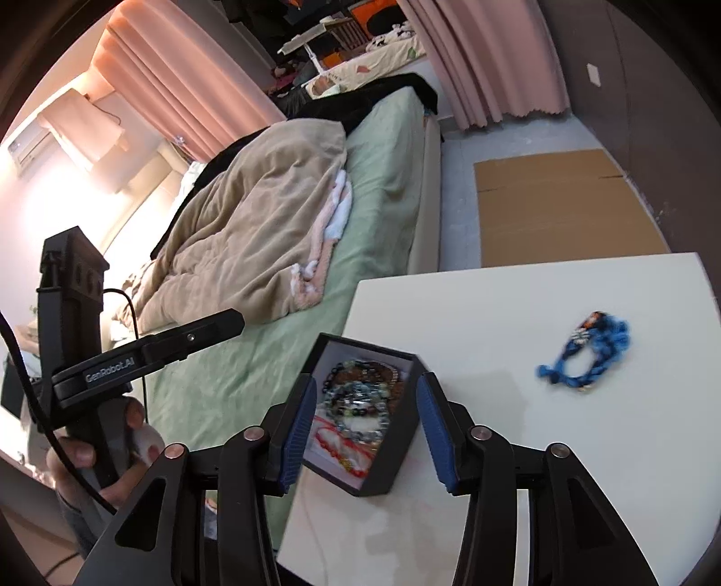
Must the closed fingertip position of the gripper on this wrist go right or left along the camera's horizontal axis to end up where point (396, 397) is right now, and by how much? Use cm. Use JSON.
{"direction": "right", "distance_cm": 2.7}

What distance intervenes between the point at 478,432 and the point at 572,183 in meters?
1.158

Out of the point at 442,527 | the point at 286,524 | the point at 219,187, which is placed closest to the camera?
the point at 442,527

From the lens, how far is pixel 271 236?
46.6 centimetres

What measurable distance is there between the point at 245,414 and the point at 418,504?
26.6cm

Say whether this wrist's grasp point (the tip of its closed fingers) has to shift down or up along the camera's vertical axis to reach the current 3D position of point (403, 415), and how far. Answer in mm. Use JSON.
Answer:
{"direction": "down", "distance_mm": 42}

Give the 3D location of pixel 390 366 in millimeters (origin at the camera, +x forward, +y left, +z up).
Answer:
(246, -24, -51)

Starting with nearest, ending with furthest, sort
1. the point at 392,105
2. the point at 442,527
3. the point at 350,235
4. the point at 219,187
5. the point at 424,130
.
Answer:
the point at 442,527, the point at 350,235, the point at 219,187, the point at 392,105, the point at 424,130

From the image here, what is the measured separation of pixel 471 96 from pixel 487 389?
148.3 centimetres

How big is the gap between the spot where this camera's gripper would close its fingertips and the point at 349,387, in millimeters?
133

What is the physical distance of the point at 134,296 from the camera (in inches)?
37.93

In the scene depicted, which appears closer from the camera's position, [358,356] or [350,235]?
[358,356]

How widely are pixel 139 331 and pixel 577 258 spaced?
165.2cm

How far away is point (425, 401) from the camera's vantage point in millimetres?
102

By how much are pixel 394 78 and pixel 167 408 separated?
55.07 inches

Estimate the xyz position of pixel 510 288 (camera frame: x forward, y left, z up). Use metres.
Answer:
(0.251, -0.147, 0.022)

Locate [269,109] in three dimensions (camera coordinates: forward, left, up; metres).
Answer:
(1.376, 0.610, 1.295)

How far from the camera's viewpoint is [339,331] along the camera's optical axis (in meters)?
0.355

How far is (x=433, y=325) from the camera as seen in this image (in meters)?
0.277

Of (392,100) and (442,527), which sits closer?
(442,527)

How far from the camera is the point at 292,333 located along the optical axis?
38.3cm

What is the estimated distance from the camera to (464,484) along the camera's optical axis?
0.063 metres

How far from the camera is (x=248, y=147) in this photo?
594 millimetres

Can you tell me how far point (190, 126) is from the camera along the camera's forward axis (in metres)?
1.458

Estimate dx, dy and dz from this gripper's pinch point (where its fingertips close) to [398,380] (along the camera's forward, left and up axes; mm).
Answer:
(115, -30, -27)

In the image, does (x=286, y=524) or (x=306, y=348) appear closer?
(x=286, y=524)

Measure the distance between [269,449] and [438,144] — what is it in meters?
1.360
